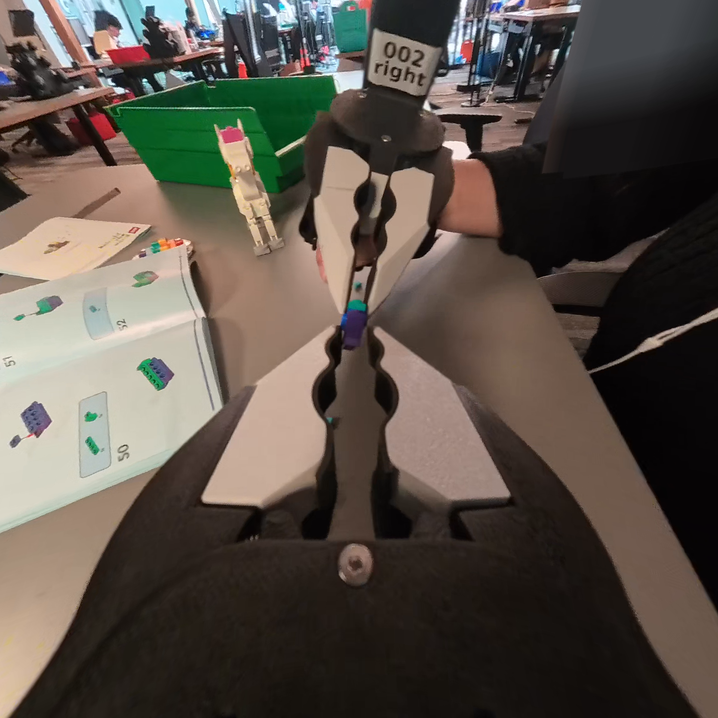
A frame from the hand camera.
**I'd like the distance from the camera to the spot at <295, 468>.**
70 mm

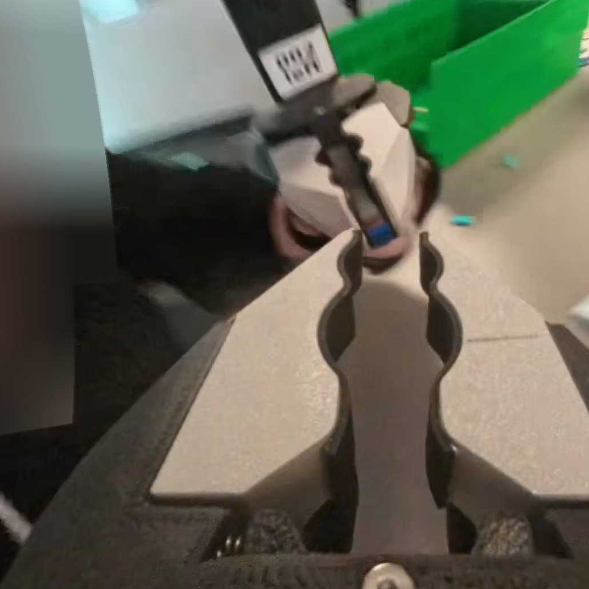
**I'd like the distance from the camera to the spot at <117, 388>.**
297 mm

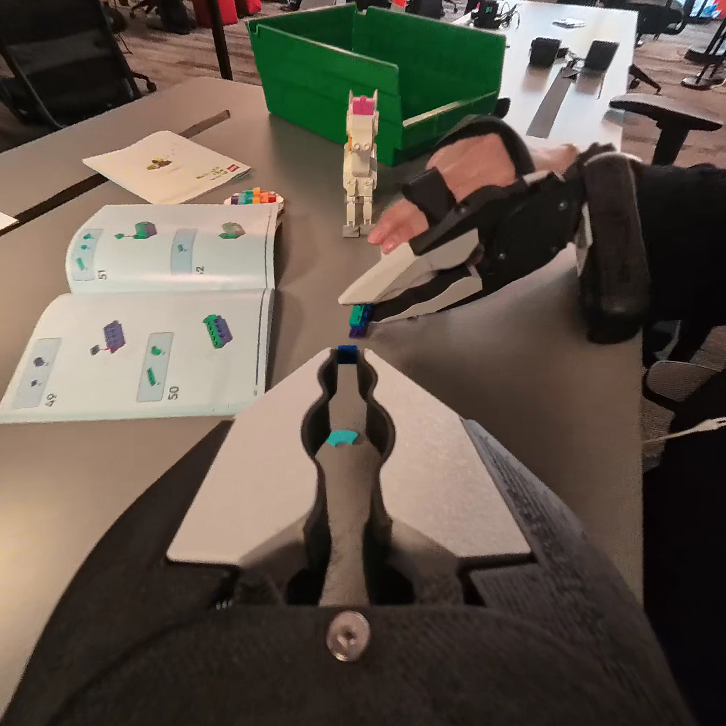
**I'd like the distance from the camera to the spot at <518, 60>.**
1275 mm

